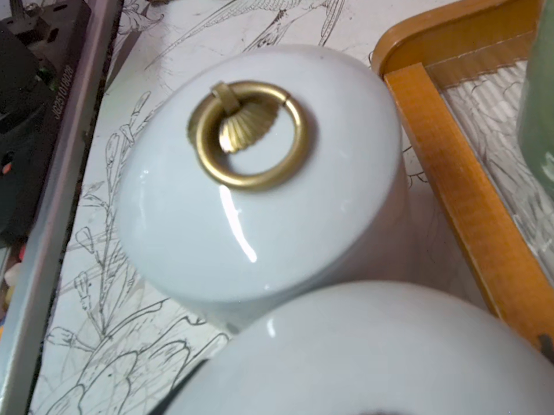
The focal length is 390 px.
In camera coordinates, the surface at (x=216, y=58) has a depth of 26.5 cm.
The surface at (x=7, y=412) is more remote from the camera than the surface at (x=459, y=236) by 6.1 cm.
Of the two, the surface at (x=8, y=74) and the surface at (x=55, y=369), the farther is the surface at (x=8, y=74).
The surface at (x=55, y=369) and the surface at (x=7, y=412) sit about 2.0 cm from each other.
